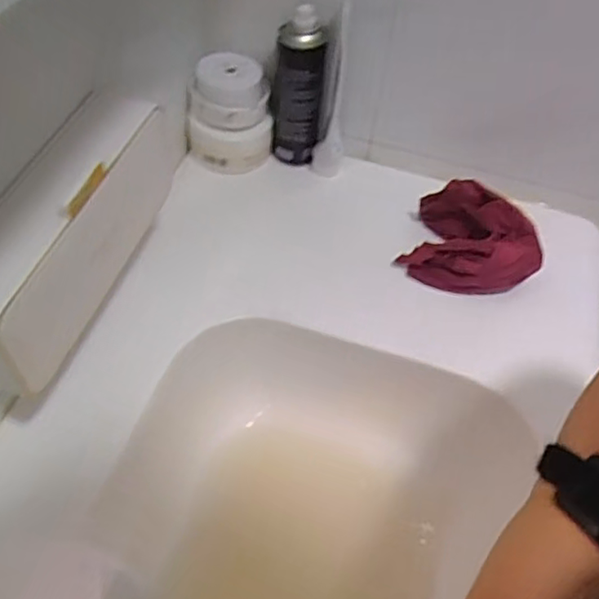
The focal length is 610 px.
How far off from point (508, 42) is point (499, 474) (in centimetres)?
42.2

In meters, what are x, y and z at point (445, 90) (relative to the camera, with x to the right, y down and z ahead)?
(0.155, -0.223, 0.654)

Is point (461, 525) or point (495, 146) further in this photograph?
point (495, 146)

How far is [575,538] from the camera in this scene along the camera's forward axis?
31.2 centimetres

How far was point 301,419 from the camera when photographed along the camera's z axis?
62.0cm

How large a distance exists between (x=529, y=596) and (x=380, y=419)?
30.7 cm

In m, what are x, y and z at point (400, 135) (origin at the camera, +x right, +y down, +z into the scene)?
(0.118, -0.191, 0.716)

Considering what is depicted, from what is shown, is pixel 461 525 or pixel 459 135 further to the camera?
pixel 459 135

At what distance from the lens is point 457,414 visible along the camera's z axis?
23.19 inches

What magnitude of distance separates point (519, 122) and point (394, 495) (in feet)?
1.389

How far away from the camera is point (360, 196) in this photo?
2.336 feet

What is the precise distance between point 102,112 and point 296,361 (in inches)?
11.06

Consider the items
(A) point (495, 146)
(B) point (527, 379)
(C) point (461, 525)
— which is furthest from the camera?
(A) point (495, 146)

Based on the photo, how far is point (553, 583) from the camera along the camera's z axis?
308 millimetres

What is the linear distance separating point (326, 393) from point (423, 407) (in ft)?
0.312

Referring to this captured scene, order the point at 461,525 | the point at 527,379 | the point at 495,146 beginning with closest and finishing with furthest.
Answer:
1. the point at 527,379
2. the point at 461,525
3. the point at 495,146

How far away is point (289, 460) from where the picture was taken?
24.81 inches

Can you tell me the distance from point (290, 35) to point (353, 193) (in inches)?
7.35

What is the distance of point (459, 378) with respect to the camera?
0.569 m

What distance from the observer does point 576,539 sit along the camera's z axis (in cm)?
31.2

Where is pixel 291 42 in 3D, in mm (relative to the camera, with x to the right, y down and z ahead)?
(-8, -262, 627)

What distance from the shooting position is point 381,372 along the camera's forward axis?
0.587 m

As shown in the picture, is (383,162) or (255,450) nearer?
(255,450)
